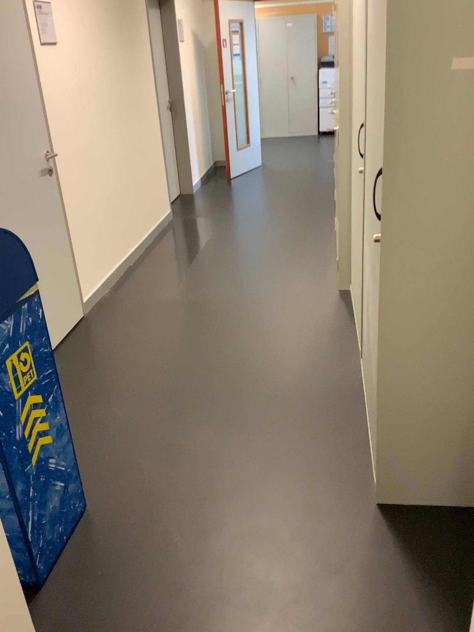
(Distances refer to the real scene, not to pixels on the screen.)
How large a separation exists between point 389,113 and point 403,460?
3.71 feet

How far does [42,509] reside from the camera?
184 centimetres

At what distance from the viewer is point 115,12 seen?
4.41 meters

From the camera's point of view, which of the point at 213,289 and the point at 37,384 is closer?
the point at 37,384

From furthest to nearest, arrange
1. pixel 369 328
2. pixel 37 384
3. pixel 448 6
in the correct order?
1. pixel 369 328
2. pixel 37 384
3. pixel 448 6

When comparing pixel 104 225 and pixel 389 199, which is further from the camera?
pixel 104 225

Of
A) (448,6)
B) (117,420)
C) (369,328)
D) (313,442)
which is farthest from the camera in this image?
(117,420)

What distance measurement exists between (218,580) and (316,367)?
4.53 feet

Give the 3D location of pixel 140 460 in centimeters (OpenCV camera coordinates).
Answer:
(-39, 58, 240)

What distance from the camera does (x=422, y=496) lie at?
206 centimetres

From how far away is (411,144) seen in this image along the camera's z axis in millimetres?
1580

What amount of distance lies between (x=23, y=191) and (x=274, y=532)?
2.09 metres

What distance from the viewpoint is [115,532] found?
205 cm

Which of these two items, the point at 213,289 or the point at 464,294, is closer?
the point at 464,294

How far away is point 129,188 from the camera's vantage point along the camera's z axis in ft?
15.3

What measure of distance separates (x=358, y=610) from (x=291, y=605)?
19cm

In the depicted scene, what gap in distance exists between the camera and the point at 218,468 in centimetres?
233

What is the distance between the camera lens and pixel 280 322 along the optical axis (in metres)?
3.51

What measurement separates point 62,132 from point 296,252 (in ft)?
6.52

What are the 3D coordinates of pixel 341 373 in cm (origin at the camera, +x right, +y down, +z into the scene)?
(52, 28, 295)

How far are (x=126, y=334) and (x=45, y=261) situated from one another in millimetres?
621

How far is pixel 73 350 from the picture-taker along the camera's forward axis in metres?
3.38

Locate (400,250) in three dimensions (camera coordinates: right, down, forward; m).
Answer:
(0.47, -0.19, 1.72)
